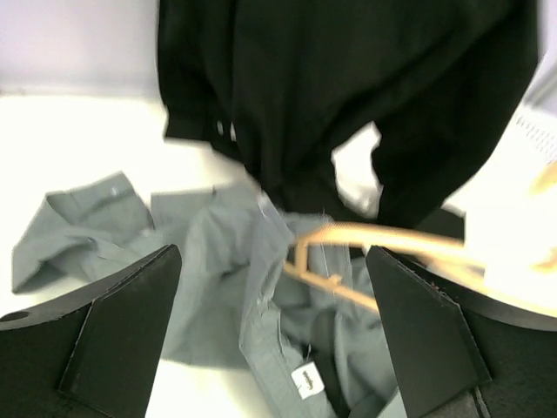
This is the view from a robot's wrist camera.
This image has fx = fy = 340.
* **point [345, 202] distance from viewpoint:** 0.554 m
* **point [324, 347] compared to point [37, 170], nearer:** point [324, 347]
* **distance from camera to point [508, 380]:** 0.062 m
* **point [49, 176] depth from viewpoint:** 0.512 m
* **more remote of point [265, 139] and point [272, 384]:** point [265, 139]
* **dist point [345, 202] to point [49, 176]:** 0.462 m
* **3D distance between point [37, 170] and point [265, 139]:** 0.361 m
